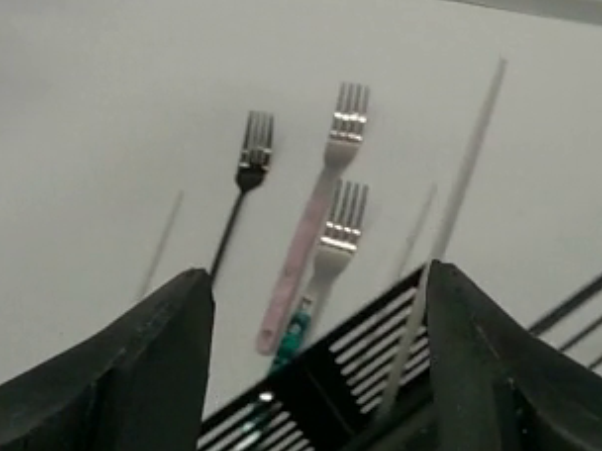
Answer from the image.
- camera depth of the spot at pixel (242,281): 55.1 centimetres
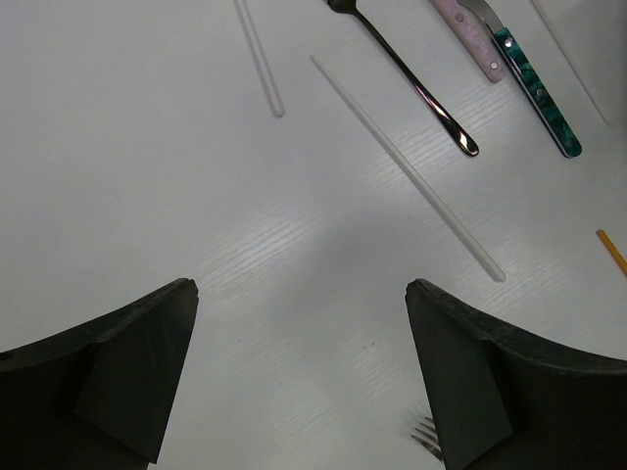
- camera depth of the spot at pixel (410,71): 30.1 centimetres
